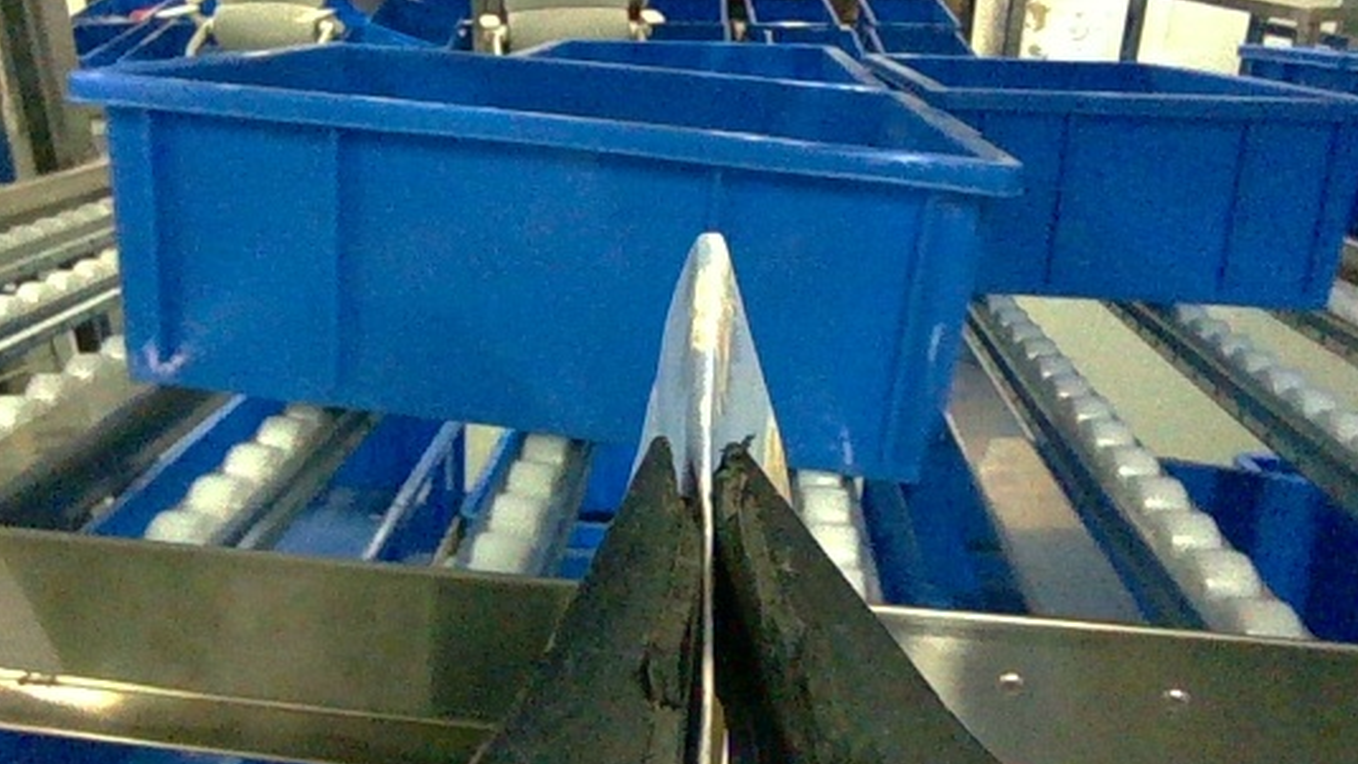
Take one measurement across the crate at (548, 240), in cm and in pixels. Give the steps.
Actual size ≈ 43.4 cm
Opposite edges: (115, 186), (966, 294)
Size in pixels = √((966 − 115)² + (294 − 186)²) = 858 px
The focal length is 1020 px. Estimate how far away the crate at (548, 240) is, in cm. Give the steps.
Depth = focal length × actual size / size in pixels = 1020 × 43.4 / 858 = 51.6 cm
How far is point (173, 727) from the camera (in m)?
0.44
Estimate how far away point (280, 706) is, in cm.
42.6
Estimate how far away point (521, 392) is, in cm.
53.8
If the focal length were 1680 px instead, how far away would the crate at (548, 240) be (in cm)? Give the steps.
Depth = focal length × actual size / size in pixels = 1680 × 43.4 / 858 = 85.0 cm
